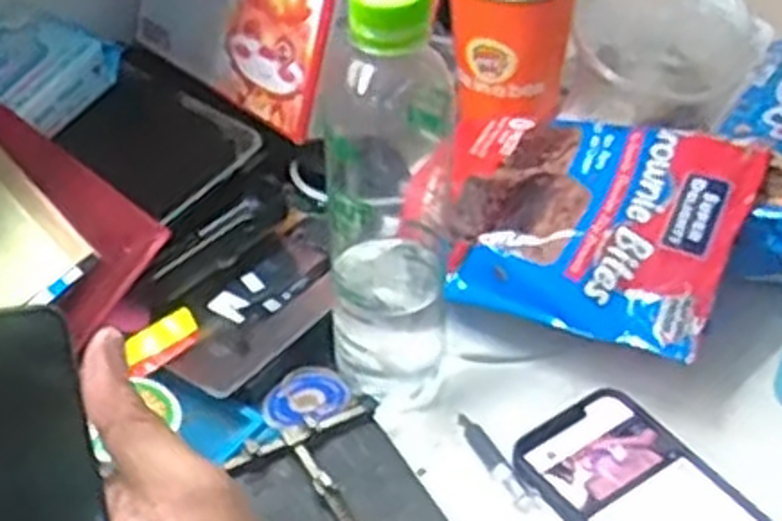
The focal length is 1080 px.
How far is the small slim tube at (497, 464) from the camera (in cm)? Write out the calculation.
Edges: (460, 415), (529, 510)
Actual span ≈ 6.0 cm
Span in the image = √((529 - 460)² + (510 - 415)²) = 117 px
Depth = focal length · actual span / span in the image = 1080 · 6.0 / 117 = 55.4 cm
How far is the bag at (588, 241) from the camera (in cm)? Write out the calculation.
Edges: (463, 189), (730, 257)
Actual span ≈ 15.6 cm
Span in the image = √((730 - 463)² + (257 - 189)²) = 276 px
Depth = focal length · actual span / span in the image = 1080 · 15.6 / 276 = 61.0 cm
